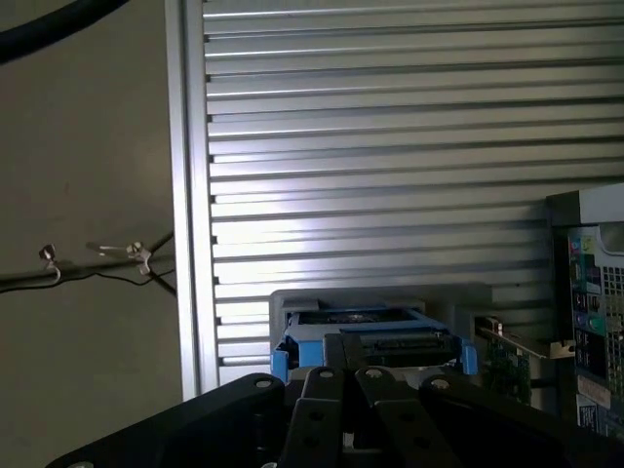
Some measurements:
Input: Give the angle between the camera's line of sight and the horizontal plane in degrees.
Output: 88
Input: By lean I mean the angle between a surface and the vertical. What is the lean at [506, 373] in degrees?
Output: 11
